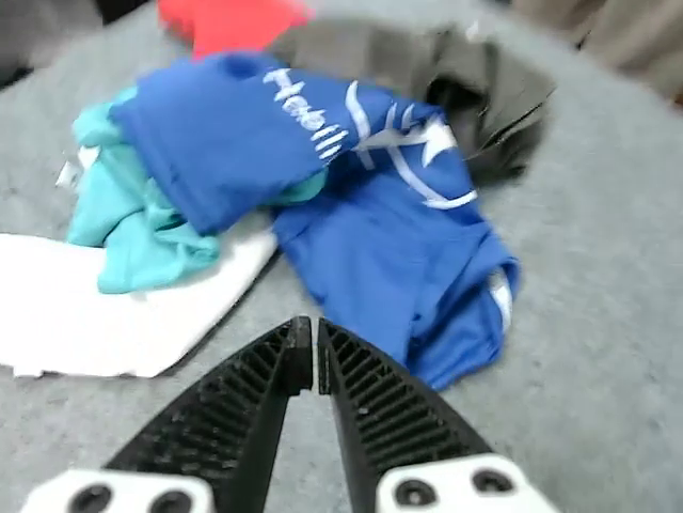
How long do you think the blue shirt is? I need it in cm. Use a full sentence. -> Measured along its longest side, the blue shirt is about 25.9 cm.
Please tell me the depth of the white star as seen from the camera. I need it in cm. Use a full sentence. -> In camera coordinates, the white star has a depth of 32.5 cm.
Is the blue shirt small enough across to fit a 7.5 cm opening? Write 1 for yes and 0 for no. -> 0
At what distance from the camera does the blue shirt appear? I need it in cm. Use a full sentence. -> In this image, the depth of the blue shirt is roughly 31.3 cm.
